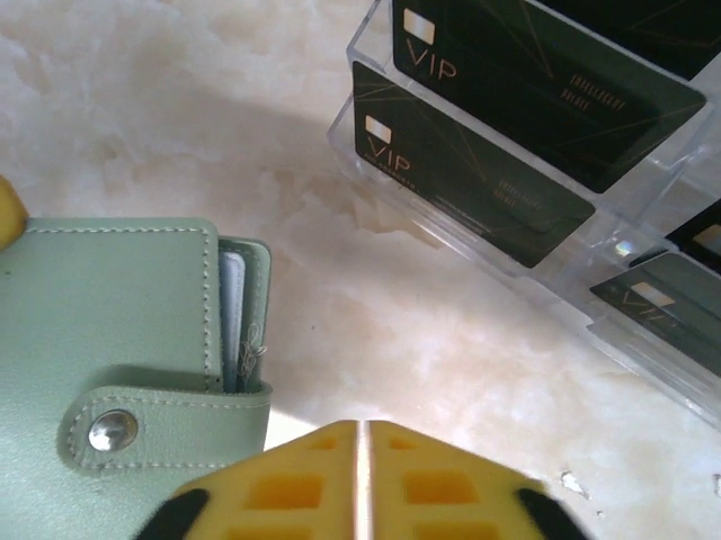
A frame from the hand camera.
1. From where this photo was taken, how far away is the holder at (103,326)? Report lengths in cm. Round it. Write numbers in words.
Ten centimetres.
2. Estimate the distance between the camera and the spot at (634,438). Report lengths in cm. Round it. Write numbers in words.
Sixteen centimetres.
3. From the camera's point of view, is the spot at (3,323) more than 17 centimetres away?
No.
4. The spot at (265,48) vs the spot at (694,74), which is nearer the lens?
The spot at (694,74).
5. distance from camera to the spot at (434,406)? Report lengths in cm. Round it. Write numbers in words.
Eighteen centimetres.
